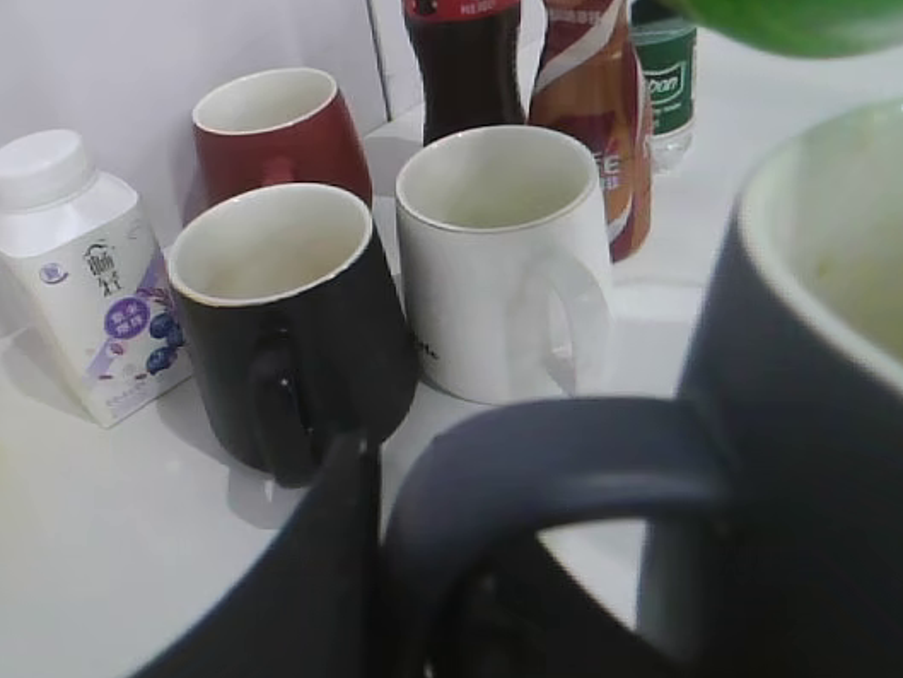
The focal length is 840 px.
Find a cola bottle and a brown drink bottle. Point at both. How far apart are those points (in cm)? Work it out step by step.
Cola bottle: pixel (453, 9), depth ≈ 42.2 cm
Brown drink bottle: pixel (594, 89), depth ≈ 38.4 cm
Offset across the image ≈ 7.8 cm
Depth offset = 42.2 − 38.4 = 3.8 cm
Total distance = √(offset across the image² + depth offset²) = √(7.8² + 3.8²) = 8.7 cm
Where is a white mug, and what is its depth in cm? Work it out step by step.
Location: (501, 275)
Edges: (401, 273), (608, 255)
Apparent span = √((608 − 401)² + (273 − 255)²) = 208 px
Real span ≈ 8.4 cm
Depth = focal length × real span / apparent span = 840 × 8.4 / 208 = 33.9 cm
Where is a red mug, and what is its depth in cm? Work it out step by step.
Location: (277, 137)
Edges: (196, 142), (359, 136)
Apparent span = √((359 − 196)² + (142 − 136)²) = 163 px
Real span ≈ 8.7 cm
Depth = focal length × real span / apparent span = 840 × 8.7 / 163 = 44.8 cm
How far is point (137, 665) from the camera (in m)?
0.287
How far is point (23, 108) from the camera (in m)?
0.431
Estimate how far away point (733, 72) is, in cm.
56.6
